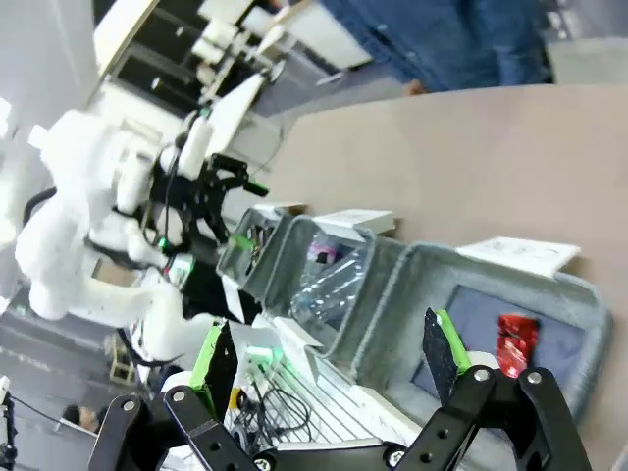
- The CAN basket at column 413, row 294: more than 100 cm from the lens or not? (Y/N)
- N.
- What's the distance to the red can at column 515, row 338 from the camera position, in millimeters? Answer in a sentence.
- The depth of the red can at column 515, row 338 is 381 mm.
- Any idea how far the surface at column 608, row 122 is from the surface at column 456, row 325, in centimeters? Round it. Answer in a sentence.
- The straight-line distance between the surface at column 608, row 122 and the surface at column 456, row 325 is 38 cm.
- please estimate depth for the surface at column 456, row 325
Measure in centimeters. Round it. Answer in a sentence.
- The z-distance from the camera to the surface at column 456, row 325 is 47 cm.
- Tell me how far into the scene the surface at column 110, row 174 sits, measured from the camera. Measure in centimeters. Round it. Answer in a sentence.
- The depth of the surface at column 110, row 174 is 44 cm.
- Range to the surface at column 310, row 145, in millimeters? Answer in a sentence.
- In this image, the depth of the surface at column 310, row 145 is roughly 1071 mm.
